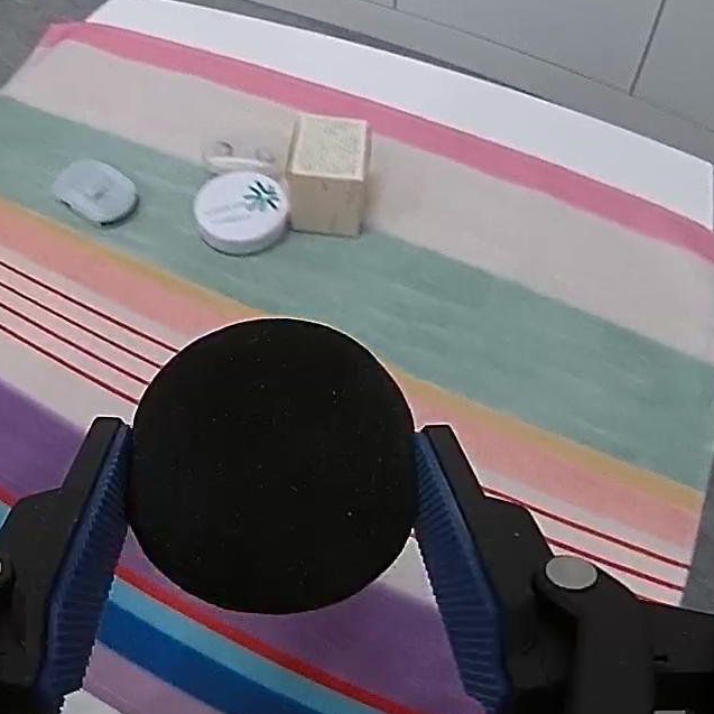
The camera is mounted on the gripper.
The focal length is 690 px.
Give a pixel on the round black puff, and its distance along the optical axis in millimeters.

x=271, y=465, 110 mm

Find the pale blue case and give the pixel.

x=94, y=192

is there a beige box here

yes

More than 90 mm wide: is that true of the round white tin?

no

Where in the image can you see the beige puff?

no beige puff visible

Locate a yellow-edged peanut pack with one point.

not in view

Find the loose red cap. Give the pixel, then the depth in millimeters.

not in the image

